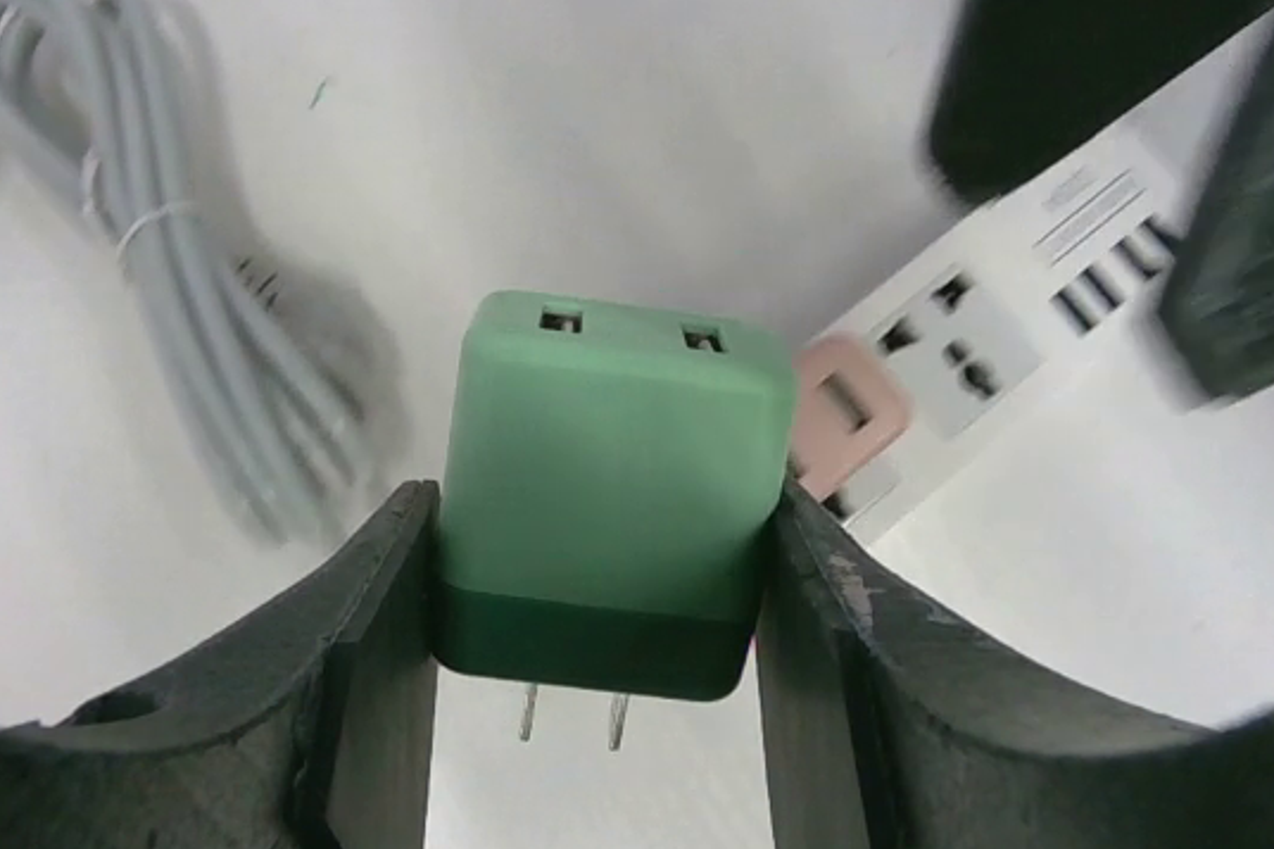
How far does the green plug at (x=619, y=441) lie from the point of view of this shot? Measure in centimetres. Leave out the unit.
11.7
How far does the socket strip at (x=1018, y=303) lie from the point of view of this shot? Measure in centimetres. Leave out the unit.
26.2
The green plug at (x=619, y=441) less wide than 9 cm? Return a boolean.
True
